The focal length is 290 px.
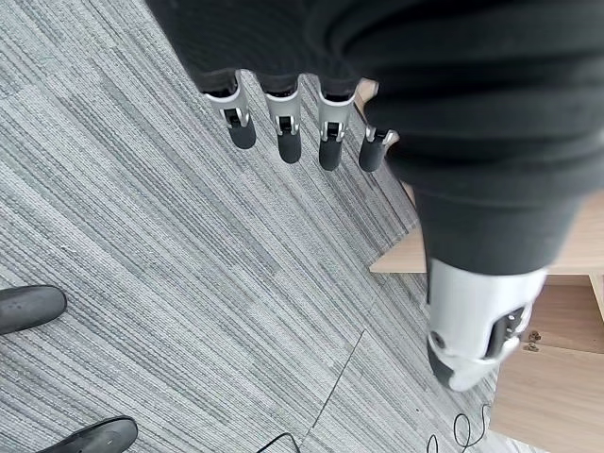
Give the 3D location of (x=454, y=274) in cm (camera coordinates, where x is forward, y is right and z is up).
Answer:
(7.3, 3.6, -0.8)

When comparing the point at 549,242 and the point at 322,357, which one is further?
the point at 322,357

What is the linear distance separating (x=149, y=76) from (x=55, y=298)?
452 millimetres

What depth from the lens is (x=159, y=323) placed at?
1.893 ft

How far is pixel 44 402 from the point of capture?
468mm

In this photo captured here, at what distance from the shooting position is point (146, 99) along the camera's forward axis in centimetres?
59.1

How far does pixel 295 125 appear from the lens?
160 mm

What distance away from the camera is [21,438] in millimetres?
445

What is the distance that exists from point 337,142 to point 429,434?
1297 millimetres

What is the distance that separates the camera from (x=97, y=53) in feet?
1.797

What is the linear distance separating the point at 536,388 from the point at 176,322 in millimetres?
1462

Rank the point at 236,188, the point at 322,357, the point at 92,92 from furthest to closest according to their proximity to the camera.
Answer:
the point at 322,357 > the point at 236,188 > the point at 92,92

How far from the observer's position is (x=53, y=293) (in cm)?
47.7

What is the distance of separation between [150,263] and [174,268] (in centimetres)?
4.4

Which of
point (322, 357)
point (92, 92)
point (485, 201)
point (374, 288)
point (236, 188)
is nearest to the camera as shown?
point (485, 201)

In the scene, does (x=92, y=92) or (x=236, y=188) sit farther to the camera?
(x=236, y=188)

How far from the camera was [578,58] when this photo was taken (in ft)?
0.140

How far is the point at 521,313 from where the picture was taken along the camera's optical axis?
0.071m

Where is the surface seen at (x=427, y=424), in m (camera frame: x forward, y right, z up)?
(1.105, 0.446, -0.678)

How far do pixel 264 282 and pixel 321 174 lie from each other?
363 millimetres

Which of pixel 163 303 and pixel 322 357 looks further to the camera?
pixel 322 357

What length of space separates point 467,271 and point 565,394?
62.76 inches

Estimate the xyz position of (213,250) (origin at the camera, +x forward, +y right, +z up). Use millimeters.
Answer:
(651, -210, -16)
